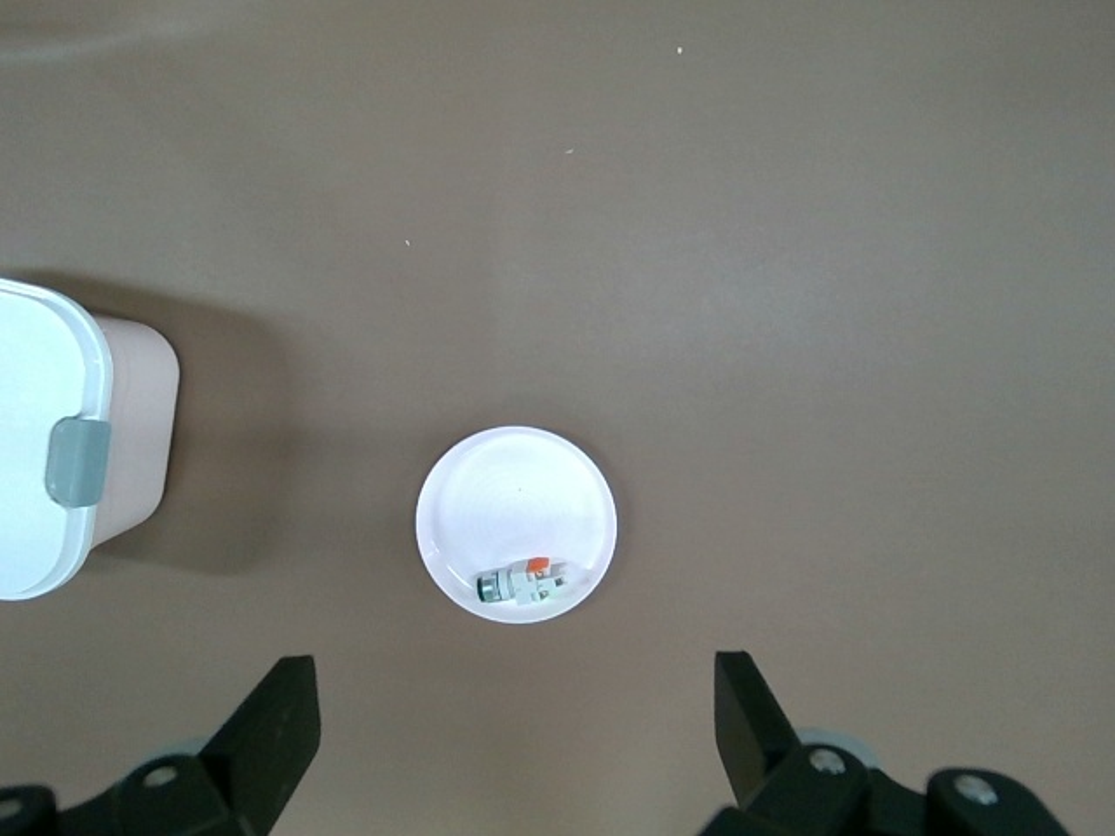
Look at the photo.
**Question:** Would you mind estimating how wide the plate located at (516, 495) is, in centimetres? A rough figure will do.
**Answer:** approximately 18 cm

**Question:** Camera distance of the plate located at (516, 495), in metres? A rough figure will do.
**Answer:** approximately 0.63 m

